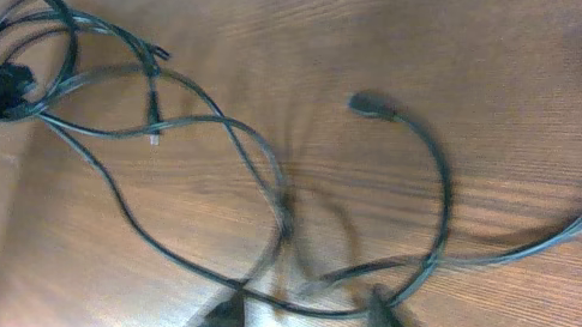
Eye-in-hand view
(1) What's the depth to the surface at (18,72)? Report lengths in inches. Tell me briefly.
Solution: Relative to the camera, the surface at (18,72) sits at a depth of 13.5 inches.
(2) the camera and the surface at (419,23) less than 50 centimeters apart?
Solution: Yes.
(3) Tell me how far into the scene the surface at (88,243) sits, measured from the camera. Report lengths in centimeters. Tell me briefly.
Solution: The surface at (88,243) appears at a camera distance of 56.5 centimeters.
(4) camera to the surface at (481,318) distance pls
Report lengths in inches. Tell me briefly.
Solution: The surface at (481,318) lies at roughly 8.4 inches from the camera.
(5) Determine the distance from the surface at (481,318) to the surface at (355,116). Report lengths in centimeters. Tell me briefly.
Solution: The surface at (481,318) and the surface at (355,116) sit about 16.1 centimeters from each other.
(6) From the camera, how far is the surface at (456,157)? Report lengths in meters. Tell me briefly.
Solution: From where the picture was taken, the surface at (456,157) is about 0.241 meters away.
